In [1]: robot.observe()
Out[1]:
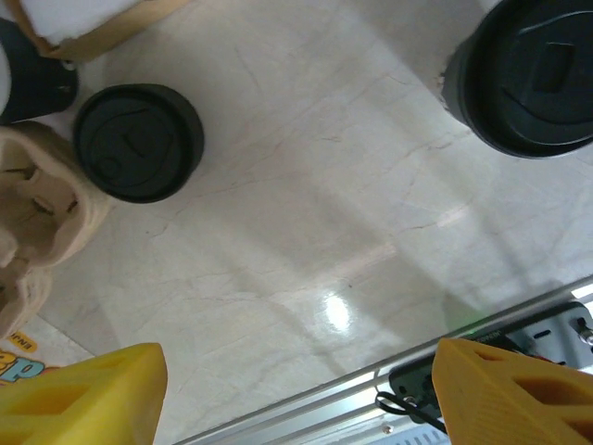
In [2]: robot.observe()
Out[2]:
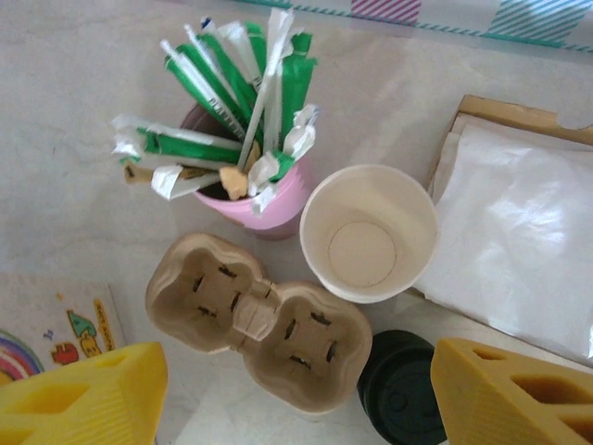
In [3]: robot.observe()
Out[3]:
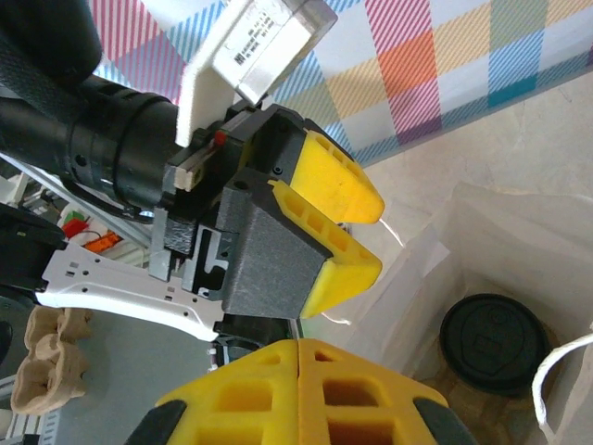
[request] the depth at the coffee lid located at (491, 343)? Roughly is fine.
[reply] 32 cm.
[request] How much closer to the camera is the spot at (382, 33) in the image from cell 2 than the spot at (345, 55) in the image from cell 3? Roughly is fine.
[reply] 8 cm.
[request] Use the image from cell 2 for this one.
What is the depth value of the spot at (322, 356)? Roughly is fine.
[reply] 36 cm.
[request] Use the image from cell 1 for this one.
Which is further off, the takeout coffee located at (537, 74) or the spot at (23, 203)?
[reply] The spot at (23, 203).
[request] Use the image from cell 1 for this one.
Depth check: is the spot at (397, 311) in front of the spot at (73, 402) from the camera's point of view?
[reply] No.
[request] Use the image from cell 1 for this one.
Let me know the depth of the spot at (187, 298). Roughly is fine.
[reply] 38 cm.
